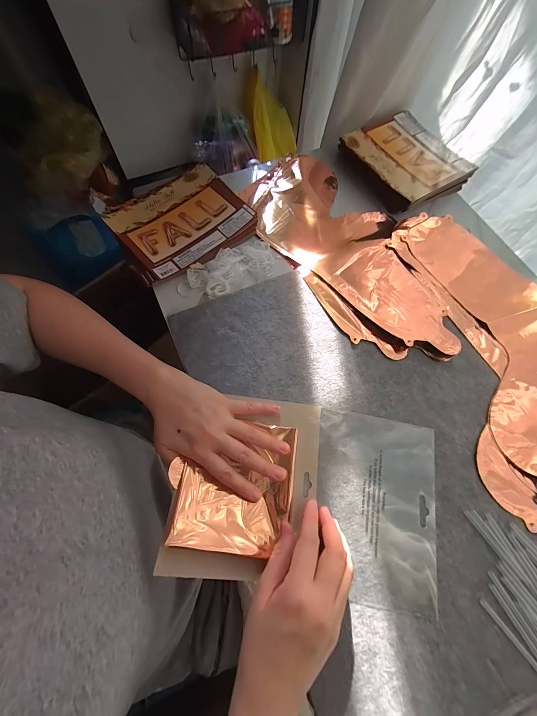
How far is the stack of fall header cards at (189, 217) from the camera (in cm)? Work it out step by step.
Endpoints: (131, 264), (247, 203)
Actual span ≈ 21.9 cm
Span in the image = sqrt((247 - 131)^2 + (264 - 203)^2) = 131 px
Focal length ≈ 270 px
Distance = focal length * actual span / span in the image = 270 * 21.9 / 131 = 45.1 cm
